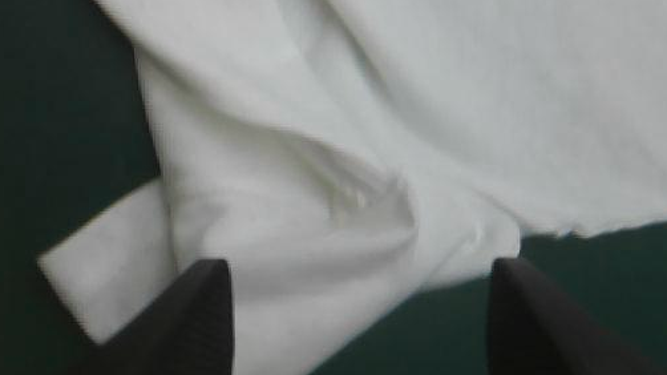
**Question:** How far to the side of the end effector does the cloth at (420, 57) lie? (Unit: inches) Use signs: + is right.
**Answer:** +0.9

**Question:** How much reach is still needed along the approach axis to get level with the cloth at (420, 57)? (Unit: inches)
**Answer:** 6.0

